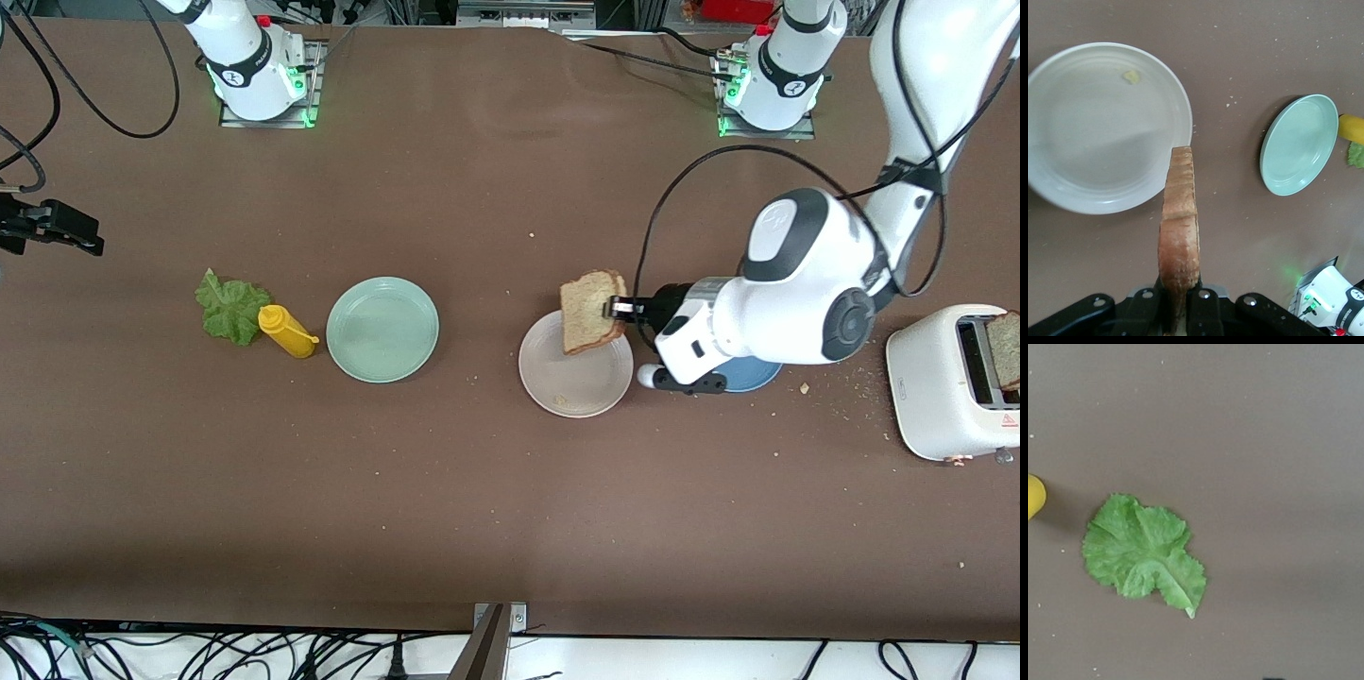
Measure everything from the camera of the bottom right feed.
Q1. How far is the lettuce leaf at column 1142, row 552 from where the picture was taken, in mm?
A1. Roughly 544 millimeters.

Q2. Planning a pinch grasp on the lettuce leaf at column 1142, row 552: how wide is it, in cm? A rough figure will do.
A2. Roughly 15 centimeters.

